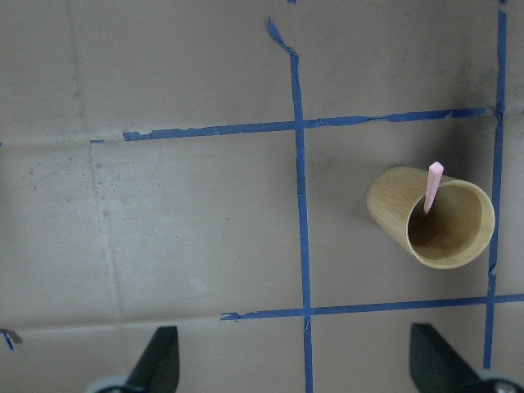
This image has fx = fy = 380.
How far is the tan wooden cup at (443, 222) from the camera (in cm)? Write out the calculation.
Actual size ≈ 14.1 cm
Opposite edges: (366, 201), (490, 236)
Size in the image = √((490 - 366)² + (236 - 201)²) = 129 px
Distance = focal length × actual size / size in the image = 380 × 14.1 / 129 = 41.5 cm
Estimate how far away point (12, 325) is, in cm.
49.7
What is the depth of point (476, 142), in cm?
45.1
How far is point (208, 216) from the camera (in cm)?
46.8
